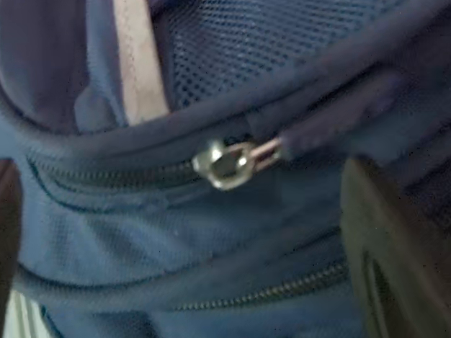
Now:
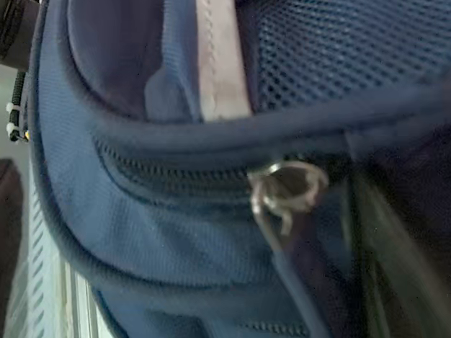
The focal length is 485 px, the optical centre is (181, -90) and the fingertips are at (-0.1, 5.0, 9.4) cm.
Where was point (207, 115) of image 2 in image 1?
[132, 120]
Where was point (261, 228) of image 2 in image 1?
[189, 212]
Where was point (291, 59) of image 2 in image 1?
[201, 61]
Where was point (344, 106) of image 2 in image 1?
[243, 92]
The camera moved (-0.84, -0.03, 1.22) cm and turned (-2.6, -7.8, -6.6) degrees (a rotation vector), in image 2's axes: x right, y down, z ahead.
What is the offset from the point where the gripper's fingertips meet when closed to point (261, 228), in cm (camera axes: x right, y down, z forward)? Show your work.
Same point in image 1: (189, 212)
Lens distortion: small
Without the rotation = (189, 212) rotated by (2.6, 7.8, 6.6) degrees = (221, 187)
Shift in y = 187 - 228 = -41 px
Pixels from centre = 187 - (-90) = 277 px
Depth = (focal length · move down - pixels from centre · move ahead) / shift = (485 · (-0.03) - 277 · 1.22) / (-41) = (-14.55 - 337.94) / (-41) = -352.49 / (-41) = 8.6 cm
Right of the camera ≈ 1.4 cm
Down from the camera ≈ 5.3 cm
From the fingertips = (right, down, depth) - fingertips = (1.4, 5.3, 8.6) - (-0.1, 5.0, 9.4) = (1.5, 0.3, -0.8) cm
Is that point where the fingertips would close? yes
